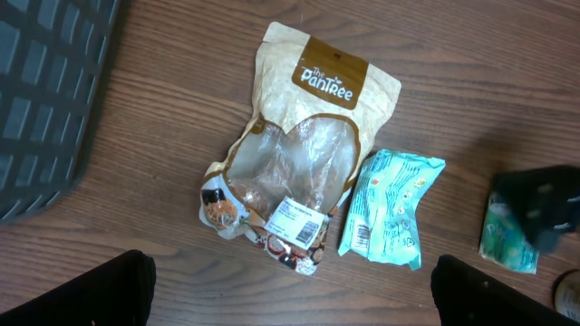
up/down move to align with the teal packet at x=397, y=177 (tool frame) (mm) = down: 66
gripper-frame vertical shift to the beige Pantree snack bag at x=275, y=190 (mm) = down: 72
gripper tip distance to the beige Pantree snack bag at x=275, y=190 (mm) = 182
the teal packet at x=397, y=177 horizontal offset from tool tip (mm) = right: 104
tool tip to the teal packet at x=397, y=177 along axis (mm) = 181
